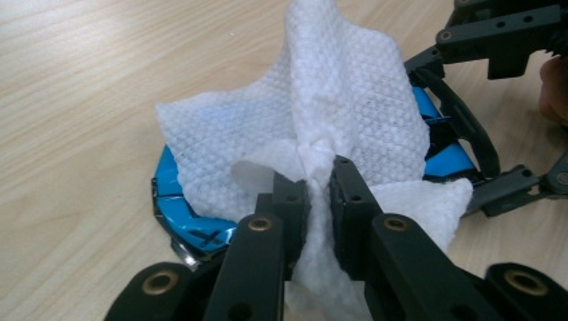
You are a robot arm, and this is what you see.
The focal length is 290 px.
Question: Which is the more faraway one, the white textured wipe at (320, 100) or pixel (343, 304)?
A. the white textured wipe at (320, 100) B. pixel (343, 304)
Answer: A

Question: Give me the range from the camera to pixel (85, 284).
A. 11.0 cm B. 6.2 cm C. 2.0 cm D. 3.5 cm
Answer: A

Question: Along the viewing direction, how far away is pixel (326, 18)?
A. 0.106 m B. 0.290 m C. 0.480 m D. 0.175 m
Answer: A

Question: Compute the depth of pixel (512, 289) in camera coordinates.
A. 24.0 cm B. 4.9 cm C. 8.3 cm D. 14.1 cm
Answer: B

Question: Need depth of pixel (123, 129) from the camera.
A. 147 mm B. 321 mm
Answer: A

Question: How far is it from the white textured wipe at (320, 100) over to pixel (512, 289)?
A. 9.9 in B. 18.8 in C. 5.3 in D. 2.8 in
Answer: D

